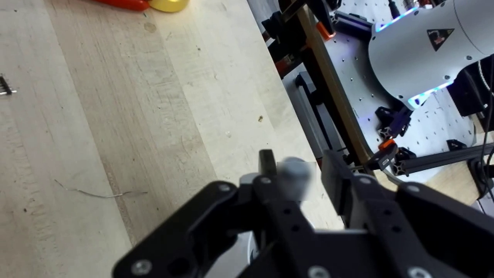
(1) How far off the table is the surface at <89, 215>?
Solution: It's 0.0 in up.
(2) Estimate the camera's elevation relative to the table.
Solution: It's 10.3 in up.
